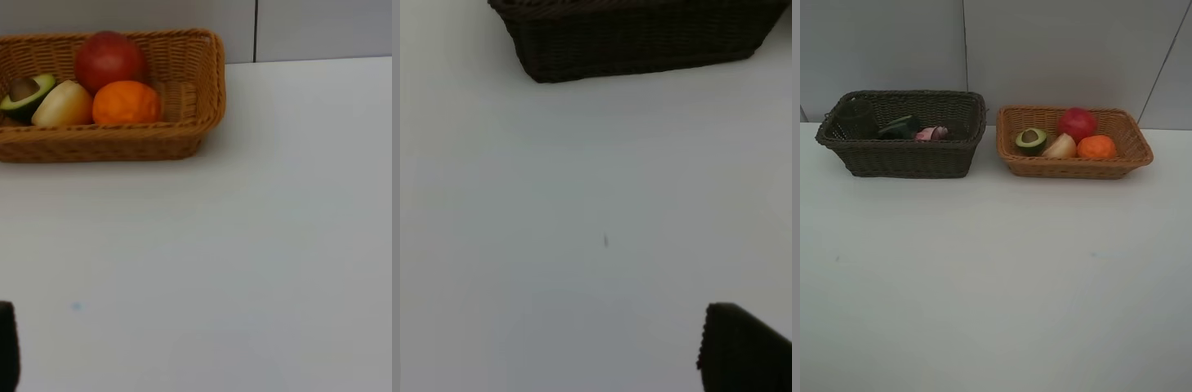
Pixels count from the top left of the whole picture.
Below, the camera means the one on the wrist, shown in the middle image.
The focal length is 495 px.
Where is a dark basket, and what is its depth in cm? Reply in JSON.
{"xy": [638, 42], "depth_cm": 46.0}
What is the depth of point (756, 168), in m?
0.435
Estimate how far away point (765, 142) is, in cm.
45.2
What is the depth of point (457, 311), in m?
0.363
